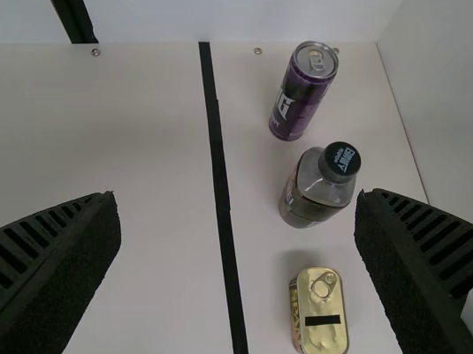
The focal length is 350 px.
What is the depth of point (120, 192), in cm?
46.1
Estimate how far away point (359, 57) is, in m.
0.620
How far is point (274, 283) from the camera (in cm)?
44.8
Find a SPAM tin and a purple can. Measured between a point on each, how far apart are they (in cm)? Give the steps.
SPAM tin: at (319, 320), depth ≈ 39.7 cm
Purple can: at (300, 100), depth ≈ 43.3 cm
Difference across the image ≈ 26.1 cm
Depth difference = 43.3 − 39.7 = 3.6 cm
Distance = √(difference across the image² + depth difference²) = √(26.1² + 3.6²) = 26.3 cm
